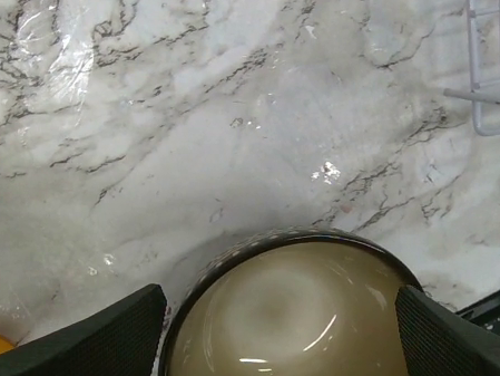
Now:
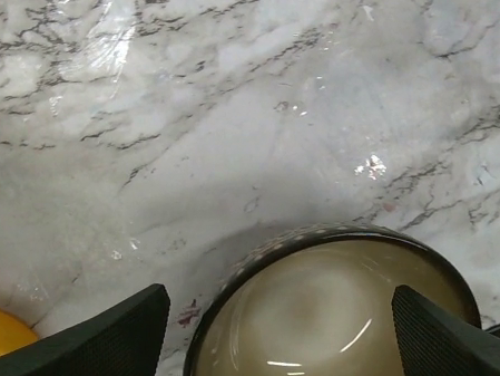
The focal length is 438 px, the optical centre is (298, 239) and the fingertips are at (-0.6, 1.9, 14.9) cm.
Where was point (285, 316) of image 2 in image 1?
[255, 316]
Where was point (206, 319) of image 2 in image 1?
[175, 324]
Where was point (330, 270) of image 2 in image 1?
[294, 271]
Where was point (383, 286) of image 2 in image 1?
[344, 283]
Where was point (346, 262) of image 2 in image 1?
[308, 263]
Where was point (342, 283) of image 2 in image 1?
[307, 283]
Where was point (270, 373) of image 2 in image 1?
[242, 370]
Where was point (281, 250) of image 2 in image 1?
[239, 256]
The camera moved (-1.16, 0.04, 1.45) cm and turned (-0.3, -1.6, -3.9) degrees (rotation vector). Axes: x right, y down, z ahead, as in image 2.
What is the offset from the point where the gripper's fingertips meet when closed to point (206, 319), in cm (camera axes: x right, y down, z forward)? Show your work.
Match in image 1: (175, 324)
Lens distortion: small
Corrected for the turn = (175, 324) rotated by (0.3, 1.6, 3.9) degrees = (183, 313)
Parallax in x = 183 - 206 = -23 px
Pixels from centre = 183 - 298 = -115 px
Depth = (focal length · move right - pixels from centre · move ahead) / parallax = (438 · (-1.16) - (-115) · 1.45) / (-23) = (-508.08 - (-166.75)) / (-23) = -341.33 / (-23) = 14.8 cm
Right of the camera = (x - centre x) · depth / focal length = (206 - 298) · 14.8 / 438 = -3.1 cm
Down from the camera = (y - centre y) · depth / focal length = (319 - 239) · 14.8 / 438 = 2.7 cm
Offset = (right, down, depth) - fingertips = (-3.1, 2.7, 14.8) - (-0.6, 1.9, 14.9) = (-2.5, 0.8, -0.1) cm
Between the fingers? maybe
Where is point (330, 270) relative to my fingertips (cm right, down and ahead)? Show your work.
Match in image 1: (294, 271)
Lens distortion: small
Corrected for the turn = (294, 271) rotated by (0.3, 1.6, 3.9) degrees = (304, 269)
Parallax in x = 304 - 330 = -26 px
Pixels from centre = 304 - 298 = 6 px
Depth = (focal length · move right - pixels from centre · move ahead) / parallax = (438 · (-1.16) - 6 · 1.45) / (-26) = (-508.08 - 8.7) / (-26) = -516.78 / (-26) = 19.9 cm
Right of the camera = (x - centre x) · depth / focal length = (330 - 298) · 19.9 / 438 = 1.5 cm
Down from the camera = (y - centre y) · depth / focal length = (270 - 239) · 19.9 / 438 = 1.4 cm
Offset = (right, down, depth) - fingertips = (1.5, 1.4, 19.9) - (-0.6, 1.9, 14.9) = (2.1, -0.5, 5.0) cm
Between the fingers? no
